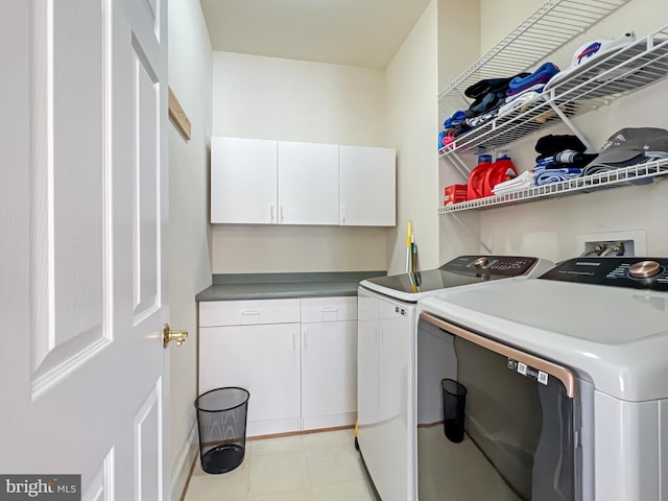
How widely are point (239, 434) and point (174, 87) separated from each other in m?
1.87

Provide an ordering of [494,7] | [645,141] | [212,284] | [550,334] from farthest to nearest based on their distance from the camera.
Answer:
[212,284], [494,7], [645,141], [550,334]

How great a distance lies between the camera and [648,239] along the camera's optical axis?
1084mm

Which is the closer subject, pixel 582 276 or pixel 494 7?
pixel 582 276

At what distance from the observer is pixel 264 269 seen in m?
2.61

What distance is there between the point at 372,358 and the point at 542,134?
1332mm

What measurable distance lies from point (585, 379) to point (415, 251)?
169 cm

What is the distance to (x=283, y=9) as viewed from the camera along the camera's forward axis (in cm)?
203

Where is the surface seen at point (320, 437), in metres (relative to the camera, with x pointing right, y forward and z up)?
(-0.08, 2.07, -1.21)

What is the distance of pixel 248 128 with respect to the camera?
2.56m

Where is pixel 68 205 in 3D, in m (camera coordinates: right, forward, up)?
(-0.35, 0.42, 0.06)

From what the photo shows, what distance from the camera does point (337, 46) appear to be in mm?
2412

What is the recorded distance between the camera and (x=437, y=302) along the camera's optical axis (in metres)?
1.02

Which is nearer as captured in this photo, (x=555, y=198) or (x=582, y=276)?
(x=582, y=276)

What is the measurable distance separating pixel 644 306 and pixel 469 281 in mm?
632

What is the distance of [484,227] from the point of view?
6.31 ft

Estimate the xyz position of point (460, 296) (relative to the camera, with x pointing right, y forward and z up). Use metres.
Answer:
(0.41, 1.03, -0.15)

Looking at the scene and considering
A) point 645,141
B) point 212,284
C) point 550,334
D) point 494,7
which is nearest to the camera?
point 550,334

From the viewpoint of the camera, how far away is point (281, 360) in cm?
208

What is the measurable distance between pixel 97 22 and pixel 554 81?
4.34 ft

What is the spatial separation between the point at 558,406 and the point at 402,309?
66 cm

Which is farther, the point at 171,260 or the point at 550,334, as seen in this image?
the point at 171,260

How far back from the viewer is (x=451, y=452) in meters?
0.95
